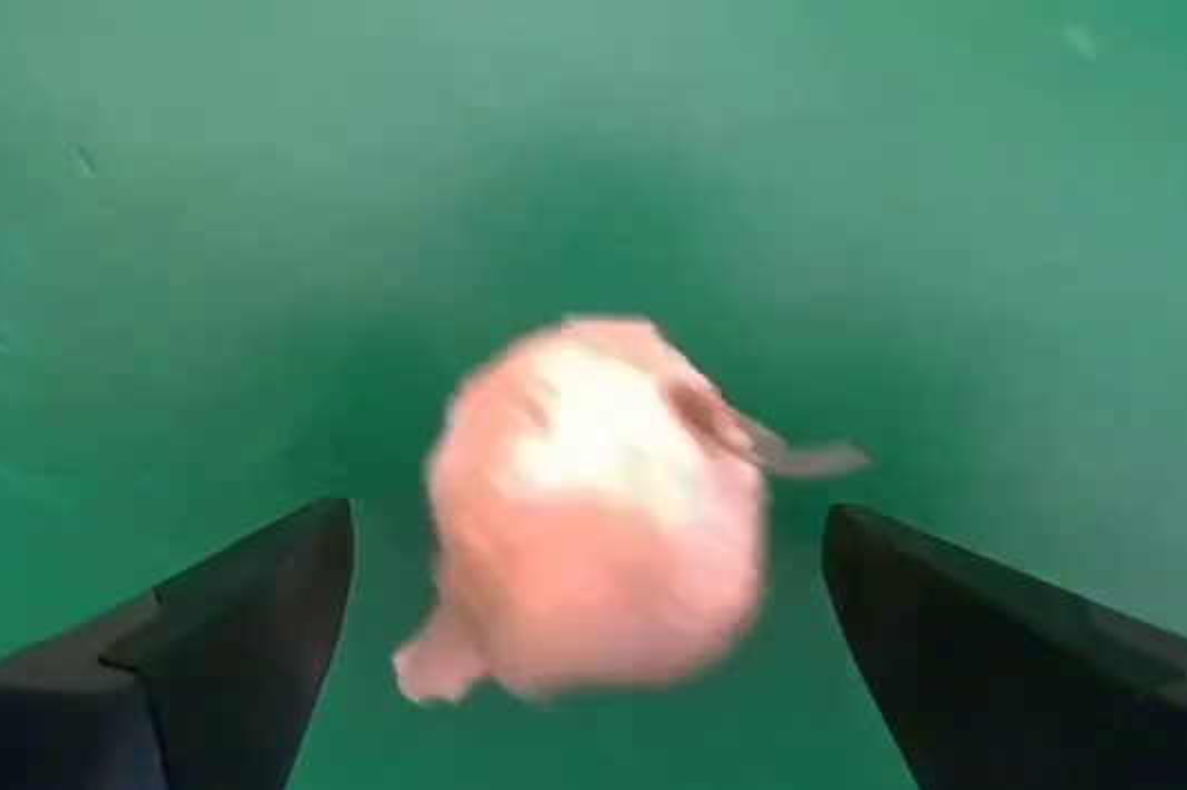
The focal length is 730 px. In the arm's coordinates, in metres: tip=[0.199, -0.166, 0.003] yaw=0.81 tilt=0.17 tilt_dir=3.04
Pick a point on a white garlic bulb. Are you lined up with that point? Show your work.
White garlic bulb: pixel (591, 510)
Going straight down, the gripper lands at: (595, 529)
Offset right in the picture: about 0.000 m
Offset up in the picture: about 0.011 m
Picture right, in the arm's axes = (cos(yaw), sin(yaw)) = (cos(0.81), sin(0.81)) = (0.689, 0.724)
Picture up, in the arm's axes = (-sin(yaw), cos(yaw)) = (-0.724, 0.689)
Move = offset right * picture right + offset up * picture up = 0.000 * (0.689, 0.724) + 0.011 * (-0.724, 0.689) = (-0.008, 0.008) m
Target = tip + move = (0.199, -0.166) + (-0.008, 0.008) = (0.191, -0.158) m
Length of the move = sqrt((-0.008)^2 + 0.008^2) = 0.011 m
Lined up (within 0.02 m)? 0.011 < 0.02, so yes
